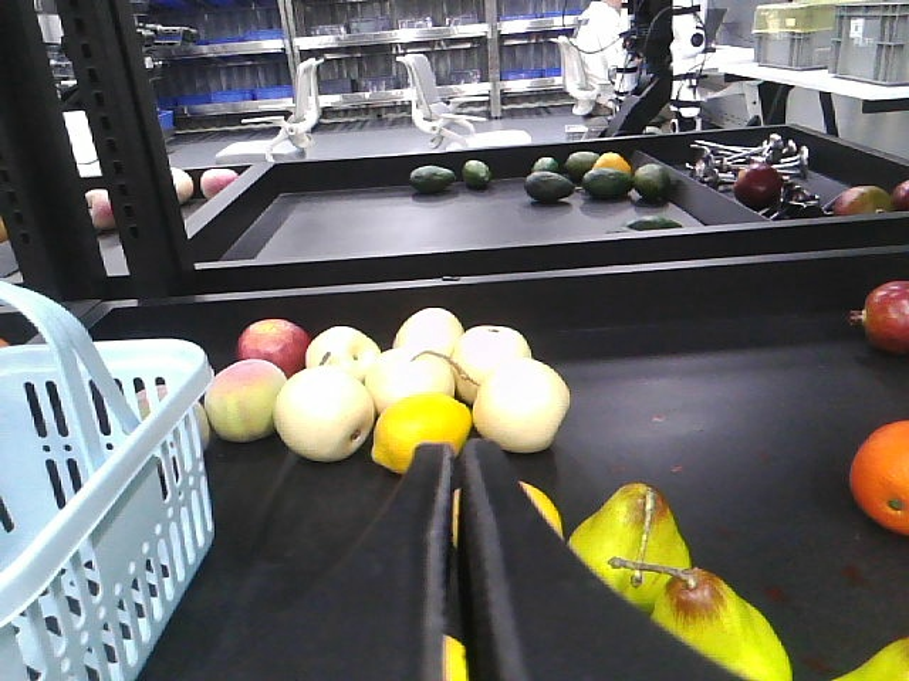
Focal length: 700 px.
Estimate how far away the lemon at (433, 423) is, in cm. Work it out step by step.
Physical span ≈ 8.8 cm
Edge pixels: (372, 447), (469, 410)
Apparent span = √((469 - 372)² + (447 - 410)²) = 104 px
Depth = focal length · physical span / apparent span = 700 · 8.8 / 104 = 59.2 cm
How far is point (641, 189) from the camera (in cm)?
133.0
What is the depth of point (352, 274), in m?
0.923
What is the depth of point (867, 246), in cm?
92.0
